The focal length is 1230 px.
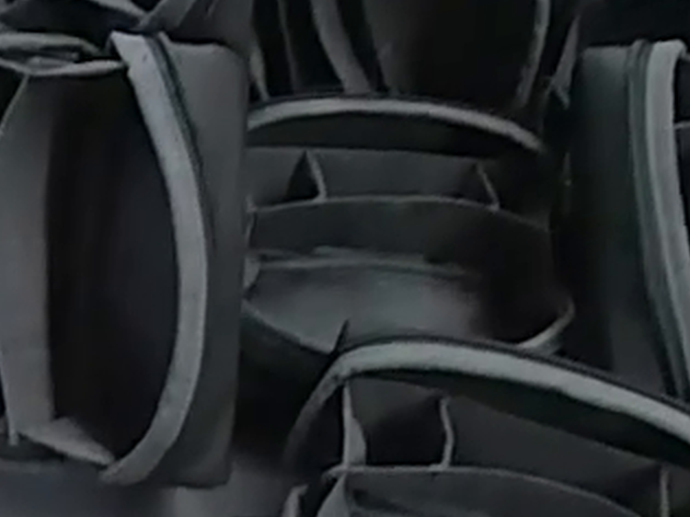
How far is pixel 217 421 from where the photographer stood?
443 mm

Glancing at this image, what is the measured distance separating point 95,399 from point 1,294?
5.4 centimetres

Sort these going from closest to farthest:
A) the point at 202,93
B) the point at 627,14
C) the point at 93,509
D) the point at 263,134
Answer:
the point at 202,93, the point at 93,509, the point at 263,134, the point at 627,14

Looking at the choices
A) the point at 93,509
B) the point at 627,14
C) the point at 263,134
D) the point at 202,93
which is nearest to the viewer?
the point at 202,93

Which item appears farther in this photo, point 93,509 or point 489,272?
point 489,272

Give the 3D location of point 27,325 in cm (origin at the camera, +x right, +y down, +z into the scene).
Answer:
(-12.2, 2.6, 46.8)

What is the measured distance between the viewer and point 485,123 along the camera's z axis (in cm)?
57.9

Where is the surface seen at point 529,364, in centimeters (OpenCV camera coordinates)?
(6.4, 3.8, 43.7)

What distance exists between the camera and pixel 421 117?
1.883ft

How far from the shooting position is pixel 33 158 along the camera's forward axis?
468 mm

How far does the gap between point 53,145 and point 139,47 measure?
5.0cm

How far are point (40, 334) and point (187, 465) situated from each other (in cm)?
8.2

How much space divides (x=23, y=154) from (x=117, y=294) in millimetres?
64

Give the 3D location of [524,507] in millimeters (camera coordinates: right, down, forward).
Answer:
(68, 95, 469)

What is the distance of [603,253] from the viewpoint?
525mm

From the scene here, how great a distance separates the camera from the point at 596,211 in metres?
0.538

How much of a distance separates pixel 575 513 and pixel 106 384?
185mm

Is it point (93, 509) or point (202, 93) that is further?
point (93, 509)

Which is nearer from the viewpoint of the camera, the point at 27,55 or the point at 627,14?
the point at 27,55

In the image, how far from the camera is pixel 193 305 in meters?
0.422

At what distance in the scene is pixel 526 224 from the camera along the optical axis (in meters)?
0.570

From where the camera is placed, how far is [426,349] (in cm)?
43.8

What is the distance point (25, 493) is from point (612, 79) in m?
0.294
